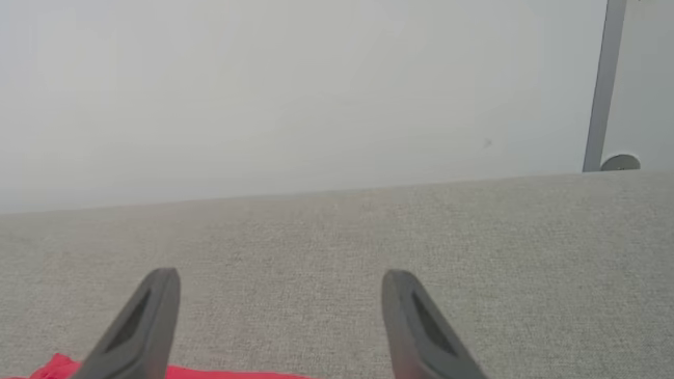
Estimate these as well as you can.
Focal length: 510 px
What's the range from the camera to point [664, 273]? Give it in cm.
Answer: 30.6
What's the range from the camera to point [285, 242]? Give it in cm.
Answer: 35.8
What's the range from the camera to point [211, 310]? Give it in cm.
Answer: 30.1
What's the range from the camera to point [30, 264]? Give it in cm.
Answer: 37.1
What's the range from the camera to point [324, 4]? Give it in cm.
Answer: 52.1
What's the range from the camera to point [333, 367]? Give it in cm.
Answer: 25.7
